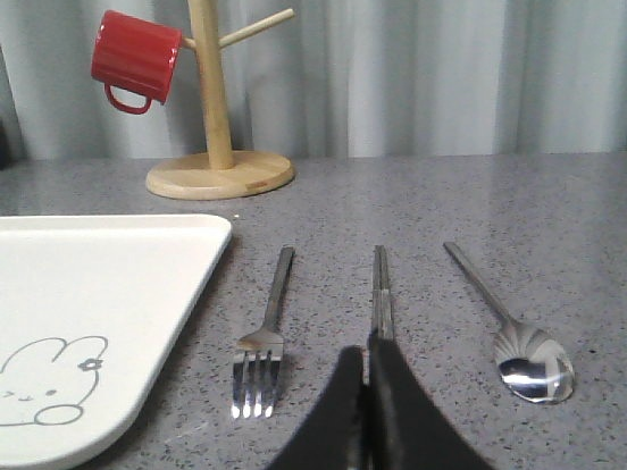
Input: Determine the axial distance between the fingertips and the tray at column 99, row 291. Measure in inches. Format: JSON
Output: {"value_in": 8.8}
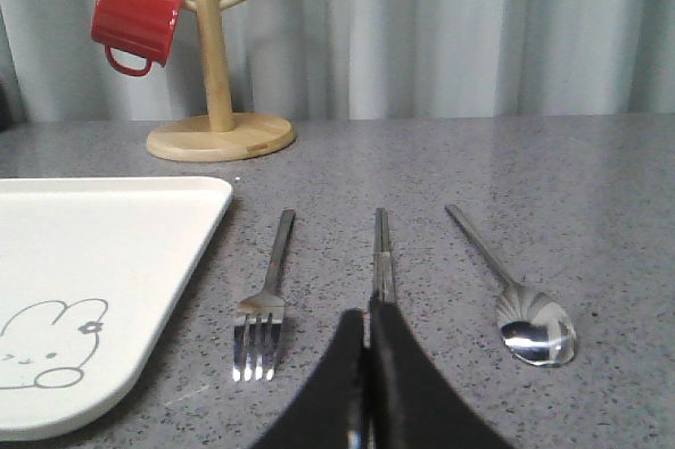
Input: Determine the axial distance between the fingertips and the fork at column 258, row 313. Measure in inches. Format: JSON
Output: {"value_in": 5.3}
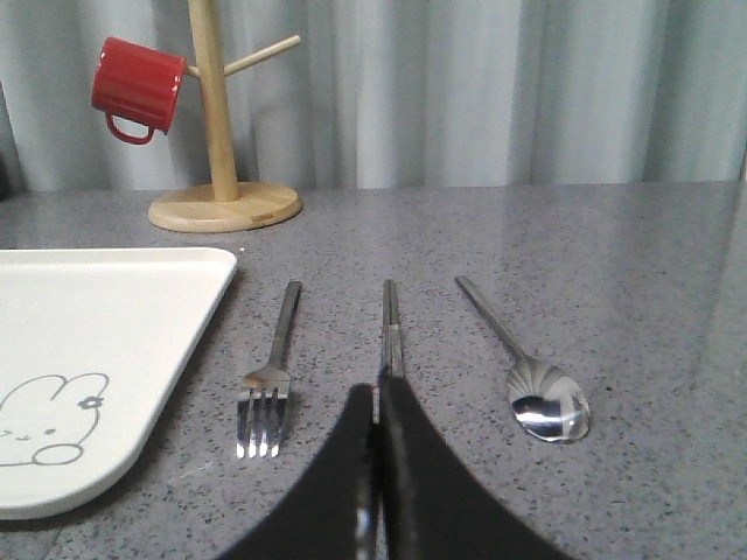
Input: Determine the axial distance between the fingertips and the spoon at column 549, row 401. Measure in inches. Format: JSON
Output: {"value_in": 5.2}
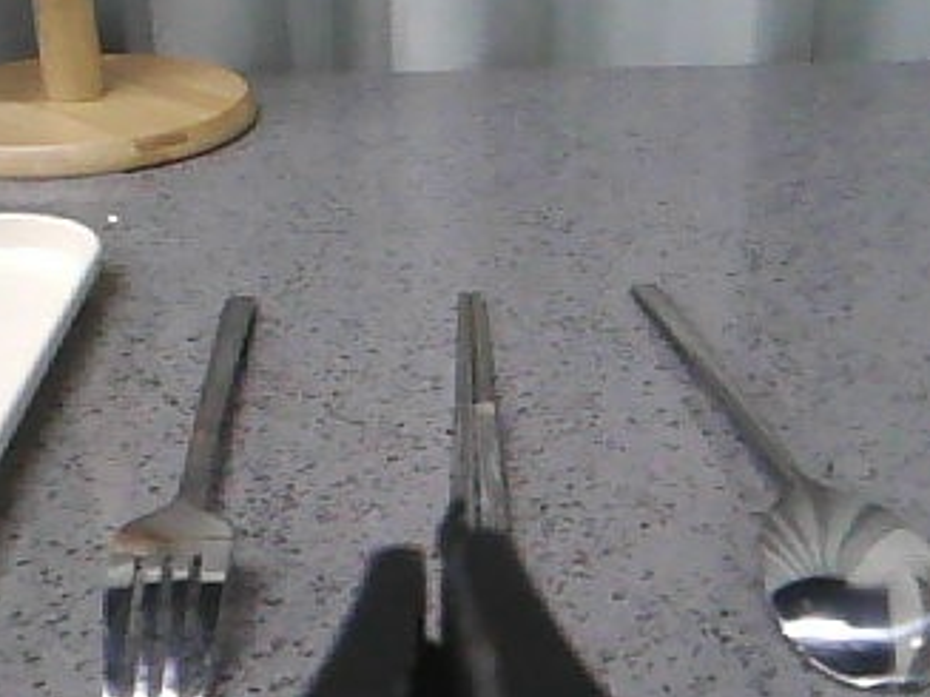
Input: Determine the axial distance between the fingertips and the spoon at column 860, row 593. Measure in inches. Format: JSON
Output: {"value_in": 5.2}
